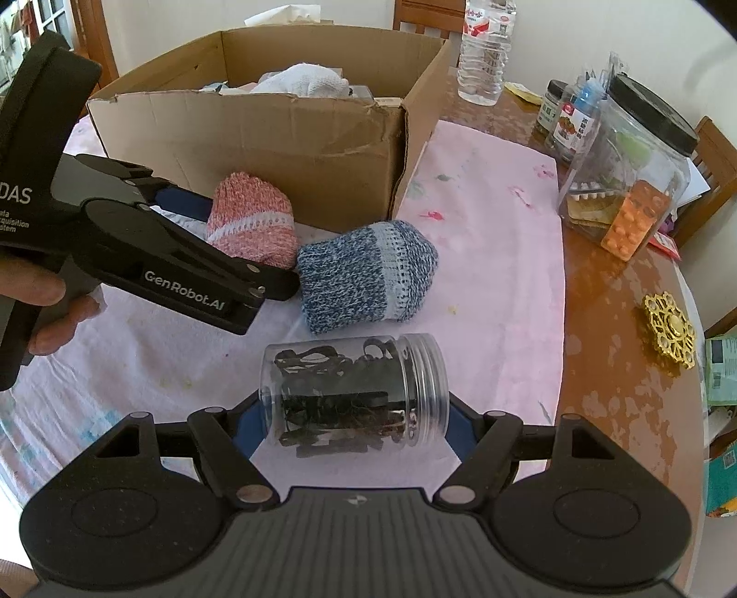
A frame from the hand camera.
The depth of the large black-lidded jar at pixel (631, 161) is 18 centimeters.
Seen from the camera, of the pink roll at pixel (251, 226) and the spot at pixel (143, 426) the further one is the pink roll at pixel (251, 226).
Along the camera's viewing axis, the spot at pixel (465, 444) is 11 centimeters out.
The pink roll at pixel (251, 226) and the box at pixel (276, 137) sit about 6 centimeters from each other.
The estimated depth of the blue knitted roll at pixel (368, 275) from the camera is 17 centimeters.
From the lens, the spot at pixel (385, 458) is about 16 centimeters away.
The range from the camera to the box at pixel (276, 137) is 18 centimeters.
